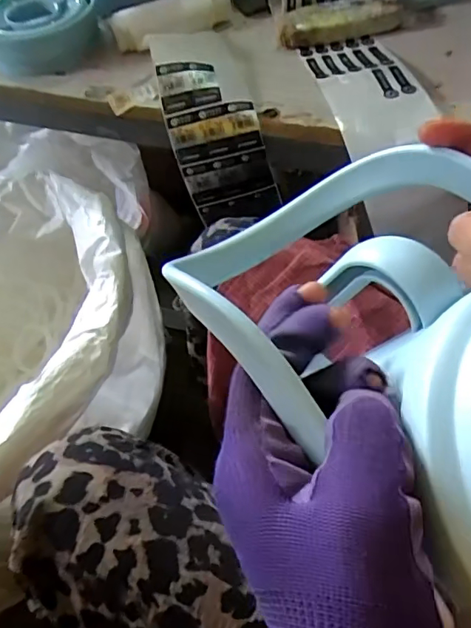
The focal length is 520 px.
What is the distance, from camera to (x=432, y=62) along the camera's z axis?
58.7 cm

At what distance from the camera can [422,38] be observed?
606mm

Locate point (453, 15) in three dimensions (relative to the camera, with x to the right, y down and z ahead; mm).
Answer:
(263, -360, 636)

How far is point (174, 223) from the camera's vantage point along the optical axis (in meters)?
1.213

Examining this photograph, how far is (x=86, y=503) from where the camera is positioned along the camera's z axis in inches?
13.84

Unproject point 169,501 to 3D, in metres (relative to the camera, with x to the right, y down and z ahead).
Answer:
(-0.046, 0.132, 0.368)

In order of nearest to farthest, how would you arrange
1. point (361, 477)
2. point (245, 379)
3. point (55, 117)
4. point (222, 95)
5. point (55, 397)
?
point (361, 477) → point (245, 379) → point (55, 397) → point (222, 95) → point (55, 117)

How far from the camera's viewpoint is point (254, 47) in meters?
0.627

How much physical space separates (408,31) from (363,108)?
163 millimetres

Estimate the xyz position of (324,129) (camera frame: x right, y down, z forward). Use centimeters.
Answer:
(9.2, -19.1, 54.2)

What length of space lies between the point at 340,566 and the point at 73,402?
36.7cm

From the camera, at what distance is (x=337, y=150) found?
54.3 cm

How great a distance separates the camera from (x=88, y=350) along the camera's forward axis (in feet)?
1.610

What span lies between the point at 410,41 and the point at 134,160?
0.515 m

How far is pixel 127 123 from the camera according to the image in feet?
1.936

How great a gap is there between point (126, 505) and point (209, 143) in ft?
1.258

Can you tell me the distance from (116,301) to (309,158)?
25.5cm

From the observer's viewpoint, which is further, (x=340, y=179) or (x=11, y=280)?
(x=11, y=280)

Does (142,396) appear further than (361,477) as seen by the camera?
Yes

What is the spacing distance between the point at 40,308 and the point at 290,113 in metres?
0.378

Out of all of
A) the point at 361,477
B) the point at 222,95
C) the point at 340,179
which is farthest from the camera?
the point at 222,95

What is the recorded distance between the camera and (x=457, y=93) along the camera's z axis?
55.7 cm
